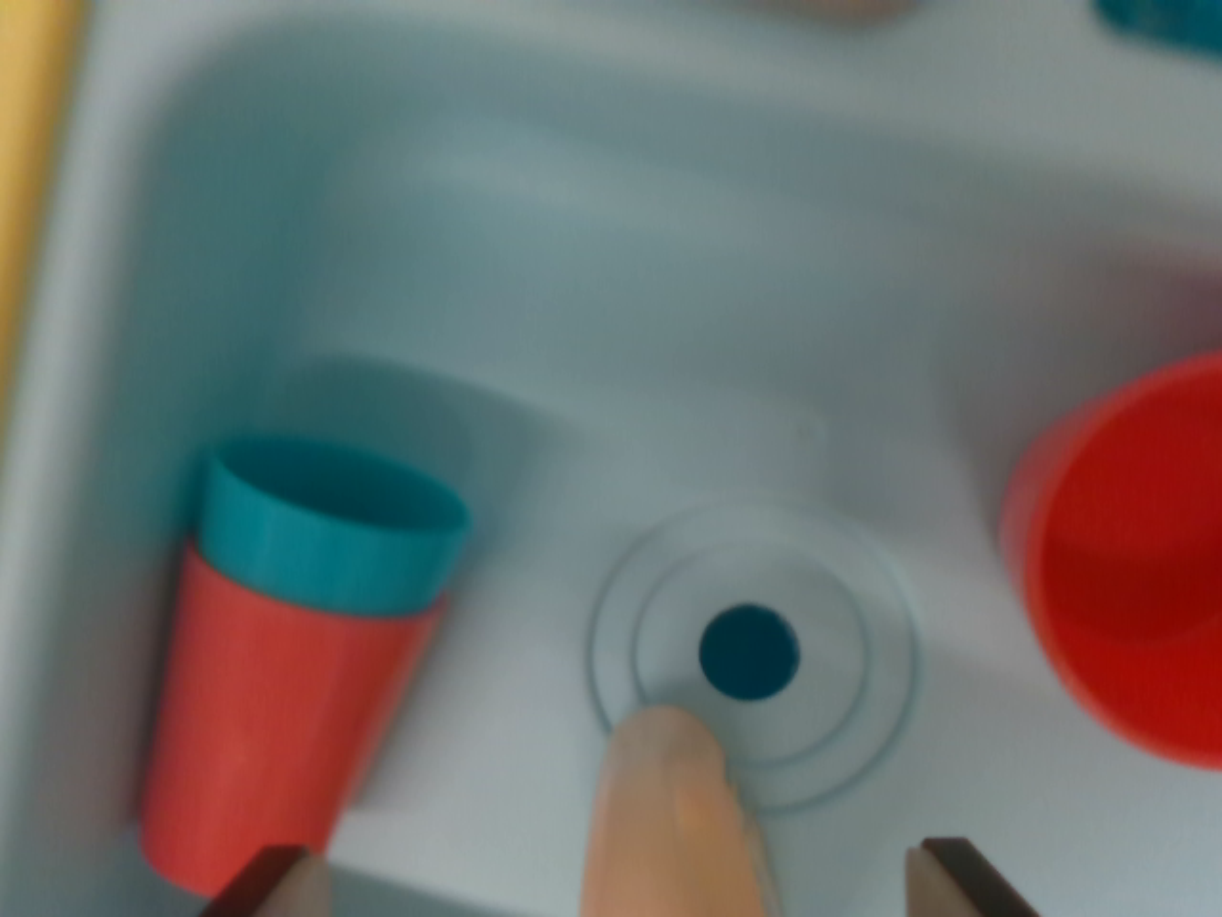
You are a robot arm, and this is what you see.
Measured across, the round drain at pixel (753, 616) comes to 5.8 cm.
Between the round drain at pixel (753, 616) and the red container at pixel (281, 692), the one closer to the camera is the red container.
